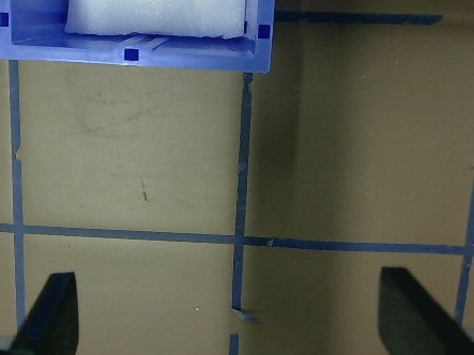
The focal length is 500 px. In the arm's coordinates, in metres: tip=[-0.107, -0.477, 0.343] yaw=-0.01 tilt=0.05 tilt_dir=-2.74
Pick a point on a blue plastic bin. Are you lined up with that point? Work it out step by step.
Blue plastic bin: at (31, 4)
Spot straight below the gripper: (216, 116)
Gap right in the picture ~ -0.146 m
Gap up in the picture ~ 0.109 m
Picture right, in the arm's axes = (cos(yaw), sin(yaw)) = (cos(-0.01), sin(-0.01)) = (1.000, -0.010)
Picture up, in the arm's axes = (-sin(yaw), cos(yaw)) = (0.010, 1.000)
Move = gap right * picture right + gap up * picture up = -0.146 * (1.000, -0.010) + 0.109 * (0.010, 1.000) = (-0.145, 0.110) m
New position = tip + move = (-0.107, -0.477) + (-0.145, 0.110) = (-0.252, -0.367) m
Distance to move = sqrt((-0.145)**2 + 0.110**2) = 0.182 m
Lined up (within 0.02 m)? 0.182 >= 0.02, so no
